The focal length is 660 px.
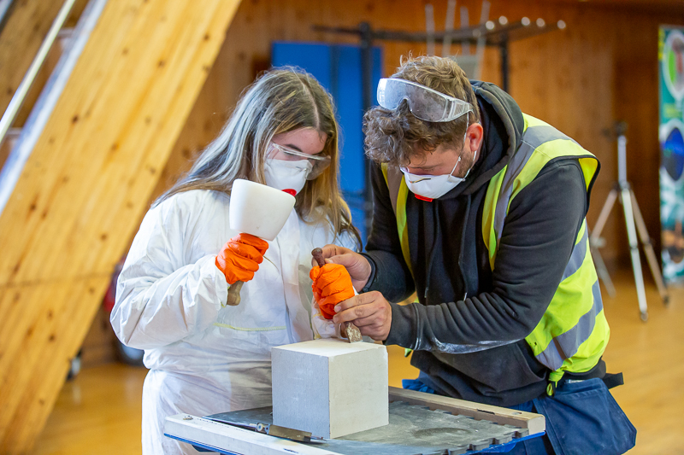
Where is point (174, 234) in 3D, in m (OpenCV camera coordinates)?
(-0.38, 0.02, 1.51)

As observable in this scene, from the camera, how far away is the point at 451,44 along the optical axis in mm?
5633

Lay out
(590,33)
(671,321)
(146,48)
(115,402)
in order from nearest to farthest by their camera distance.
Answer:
(146,48)
(115,402)
(671,321)
(590,33)

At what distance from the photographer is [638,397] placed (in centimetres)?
364

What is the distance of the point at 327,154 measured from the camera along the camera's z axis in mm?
1700

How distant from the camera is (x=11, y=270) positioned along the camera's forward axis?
2.66m

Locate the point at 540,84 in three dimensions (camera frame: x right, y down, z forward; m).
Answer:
(2.11, -1.53, 7.02)

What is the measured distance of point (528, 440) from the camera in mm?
1474

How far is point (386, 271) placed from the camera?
5.41ft

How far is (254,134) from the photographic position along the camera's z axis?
1.60 metres

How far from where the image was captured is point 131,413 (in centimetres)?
350

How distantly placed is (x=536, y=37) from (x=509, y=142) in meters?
6.09

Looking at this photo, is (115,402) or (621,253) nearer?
(115,402)

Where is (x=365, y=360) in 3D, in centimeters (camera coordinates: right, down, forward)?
(4, 25, 123)

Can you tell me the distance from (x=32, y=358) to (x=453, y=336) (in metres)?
2.15

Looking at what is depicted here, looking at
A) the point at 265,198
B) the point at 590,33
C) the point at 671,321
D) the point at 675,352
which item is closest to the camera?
the point at 265,198

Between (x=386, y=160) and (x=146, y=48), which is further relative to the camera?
(x=146, y=48)

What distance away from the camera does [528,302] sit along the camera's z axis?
1.35m

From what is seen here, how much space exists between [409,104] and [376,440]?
654mm

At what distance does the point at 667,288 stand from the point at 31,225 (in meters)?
6.03

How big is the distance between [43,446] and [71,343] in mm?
589

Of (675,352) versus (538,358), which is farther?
(675,352)

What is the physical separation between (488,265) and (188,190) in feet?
2.37
